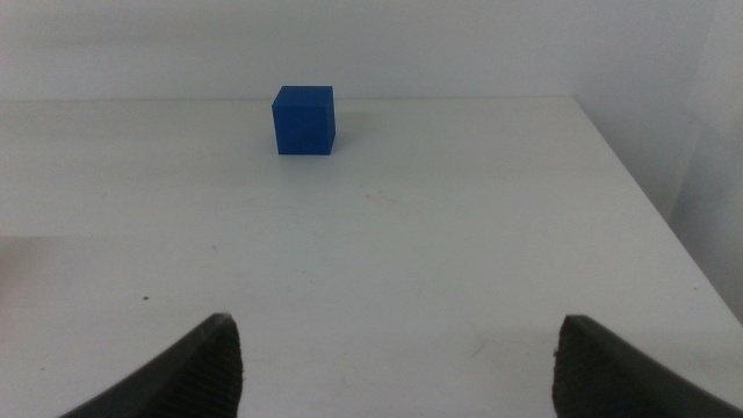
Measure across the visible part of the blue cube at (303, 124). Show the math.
True size ≈ 6.8 cm
Edges: (303, 86), (303, 155)
Size in the image = 155 - 86 = 69 px
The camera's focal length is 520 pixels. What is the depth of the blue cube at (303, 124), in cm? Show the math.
Depth = focal length * true size / size in the image = 520 * 6.8 / 69 = 51.2 cm
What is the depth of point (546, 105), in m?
0.617
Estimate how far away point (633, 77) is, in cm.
62.1
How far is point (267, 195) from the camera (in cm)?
45.8
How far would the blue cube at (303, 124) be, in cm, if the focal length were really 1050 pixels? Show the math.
Depth = focal length * true size / size in the image = 1050 * 6.8 / 69 = 103.5 cm
